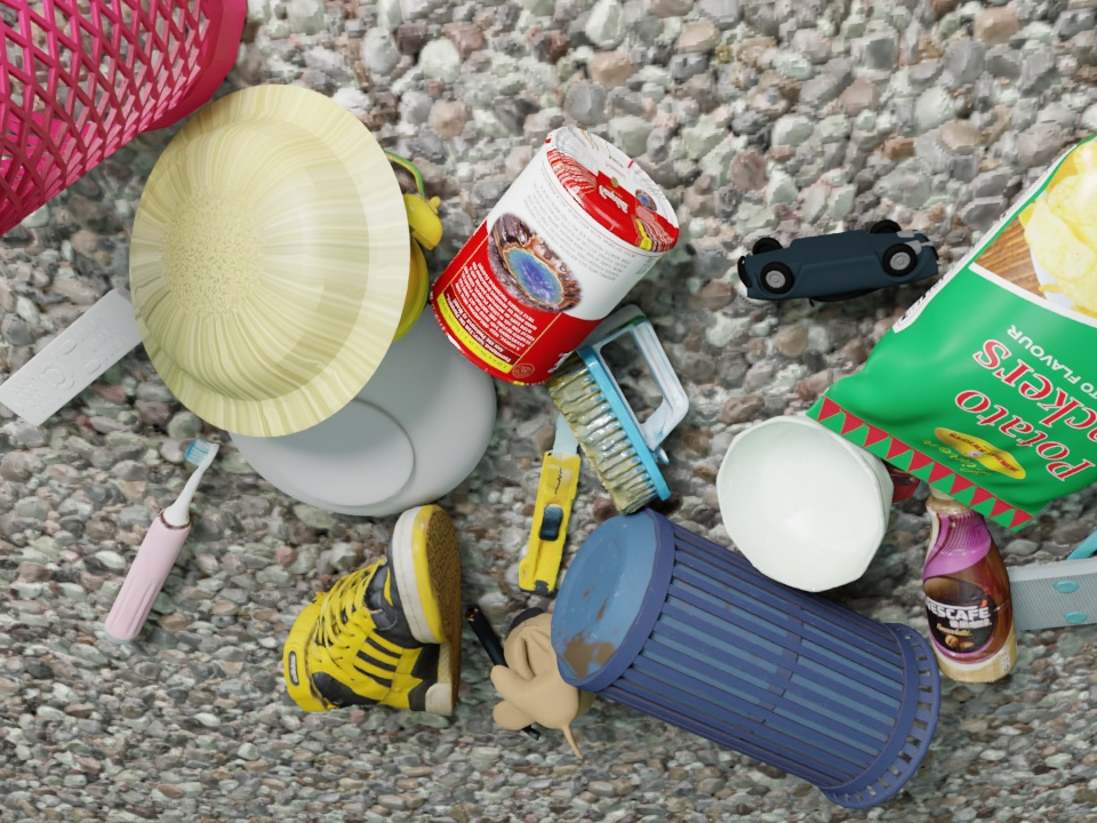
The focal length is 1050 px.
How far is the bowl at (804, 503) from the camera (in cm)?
68.7
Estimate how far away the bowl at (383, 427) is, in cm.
66.0
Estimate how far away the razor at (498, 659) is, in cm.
85.2
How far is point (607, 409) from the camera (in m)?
0.641
